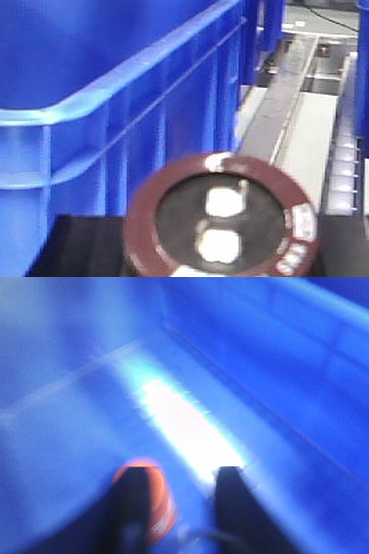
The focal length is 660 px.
- Depth estimate for the blue bin at (19, 52), please. (Unit: centimeters) Return JSON.
- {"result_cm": 71}
- What's the depth to the point at (64, 152), in centimeters? Return JSON.
- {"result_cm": 29}
- How far back from the lens is the point at (162, 232), in centimeters? Return JSON.
- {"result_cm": 10}
- the point at (267, 274) or the point at (4, 272) nearer to camera
Return JSON.
- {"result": "point at (267, 274)"}
